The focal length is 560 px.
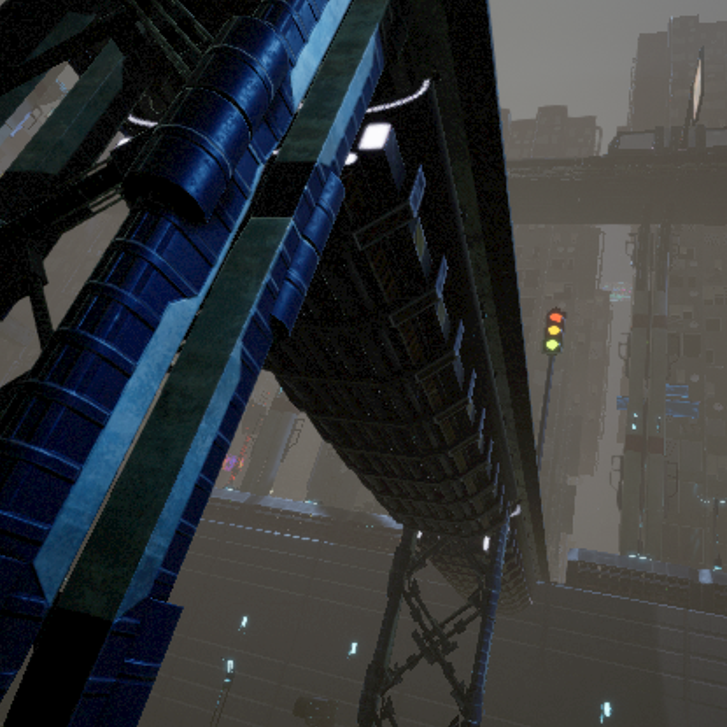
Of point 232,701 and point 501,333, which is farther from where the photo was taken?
point 232,701

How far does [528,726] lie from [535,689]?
1.46 meters

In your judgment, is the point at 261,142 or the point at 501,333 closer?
the point at 261,142

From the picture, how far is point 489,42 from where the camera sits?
543 cm

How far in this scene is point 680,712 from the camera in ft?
70.6

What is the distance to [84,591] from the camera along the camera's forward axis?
2712 mm

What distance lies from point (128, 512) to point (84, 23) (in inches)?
183

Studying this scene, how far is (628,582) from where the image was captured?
990 inches

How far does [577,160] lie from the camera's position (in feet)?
121

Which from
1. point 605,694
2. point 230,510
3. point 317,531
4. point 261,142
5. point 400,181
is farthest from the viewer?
point 230,510

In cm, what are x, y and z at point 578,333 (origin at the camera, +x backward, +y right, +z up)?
(-4844, 1931, 262)

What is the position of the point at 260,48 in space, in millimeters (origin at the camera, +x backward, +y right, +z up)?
(-3293, -563, 1764)

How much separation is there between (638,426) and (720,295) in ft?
60.9

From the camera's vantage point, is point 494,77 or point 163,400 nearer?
point 163,400

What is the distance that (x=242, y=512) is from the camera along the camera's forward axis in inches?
1307

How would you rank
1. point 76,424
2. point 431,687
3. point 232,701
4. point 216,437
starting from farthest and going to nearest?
point 232,701 → point 431,687 → point 216,437 → point 76,424

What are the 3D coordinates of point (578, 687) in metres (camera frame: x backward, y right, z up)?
(-23.13, 9.42, -14.17)

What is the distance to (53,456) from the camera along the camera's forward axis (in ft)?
7.55

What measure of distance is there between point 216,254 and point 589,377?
189 ft

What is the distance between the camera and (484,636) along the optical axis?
44.4 feet

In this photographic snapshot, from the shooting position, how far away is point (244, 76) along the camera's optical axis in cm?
318

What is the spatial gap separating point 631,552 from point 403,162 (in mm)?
29700

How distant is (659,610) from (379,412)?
22127mm
